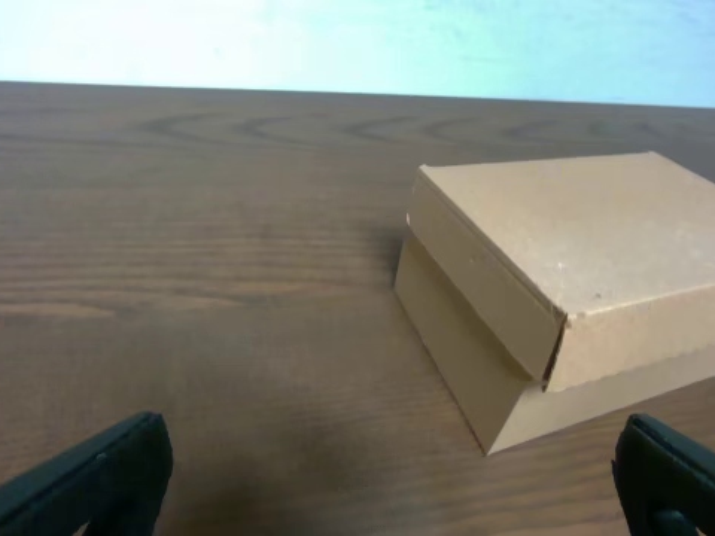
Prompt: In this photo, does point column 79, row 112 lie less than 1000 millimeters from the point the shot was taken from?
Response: yes

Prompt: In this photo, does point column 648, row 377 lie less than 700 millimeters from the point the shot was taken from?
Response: yes

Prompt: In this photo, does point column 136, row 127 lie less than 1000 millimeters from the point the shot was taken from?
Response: yes

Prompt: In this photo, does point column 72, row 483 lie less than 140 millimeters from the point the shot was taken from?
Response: yes

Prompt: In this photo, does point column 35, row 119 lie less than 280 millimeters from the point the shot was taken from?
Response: no

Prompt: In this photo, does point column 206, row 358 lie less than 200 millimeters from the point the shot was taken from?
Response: no

